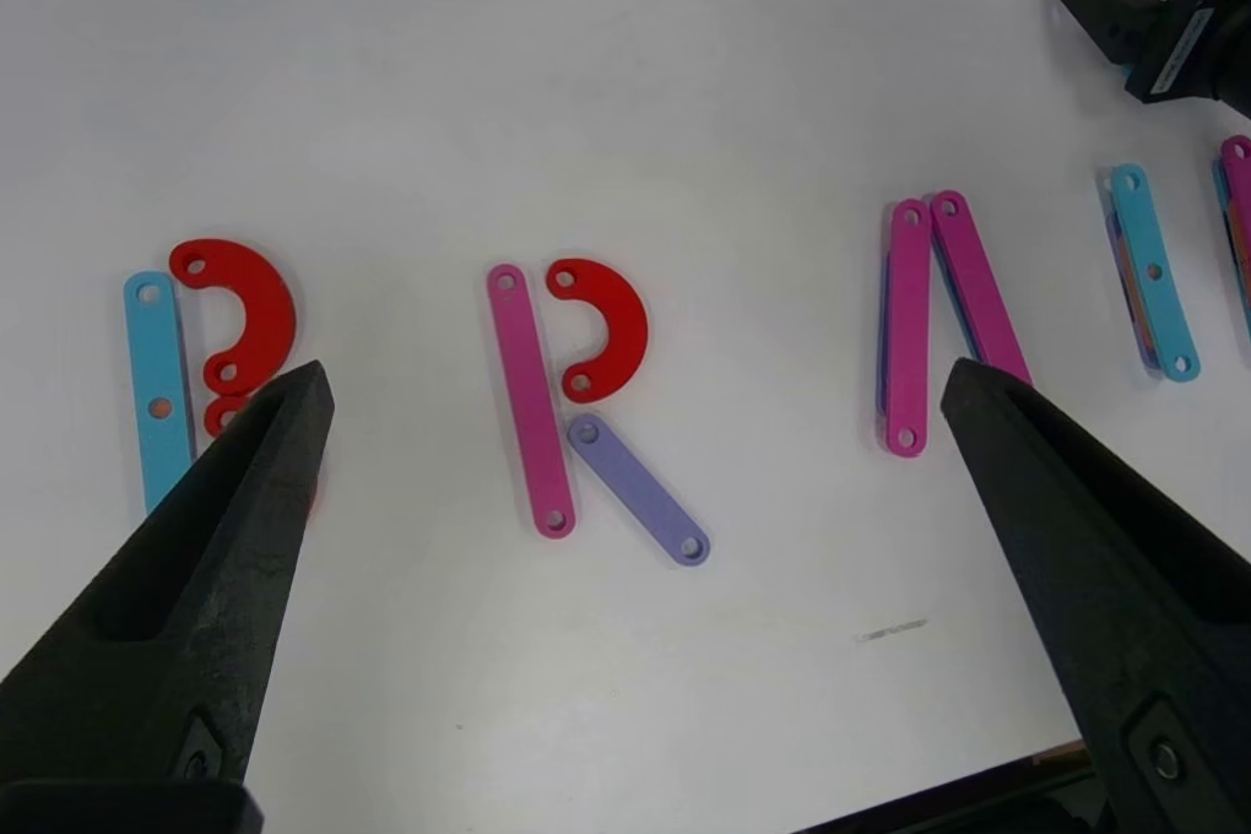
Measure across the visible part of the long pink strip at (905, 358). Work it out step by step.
Real size: about 13.1 cm
Edges: (904, 456), (909, 200)
Size in the image = sqrt((909 - 904)^2 + (456 - 200)^2) = 256 px
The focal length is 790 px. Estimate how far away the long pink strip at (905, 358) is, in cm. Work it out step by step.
Depth = focal length * real size / size in the image = 790 * 13.1 / 256 = 40.4 cm
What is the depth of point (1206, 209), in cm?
43.6
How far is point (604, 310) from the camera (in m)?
0.376
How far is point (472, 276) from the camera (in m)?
0.374
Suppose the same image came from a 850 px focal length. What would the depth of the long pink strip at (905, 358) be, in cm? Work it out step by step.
Depth = focal length * real size / size in the image = 850 * 13.1 / 256 = 43.5 cm
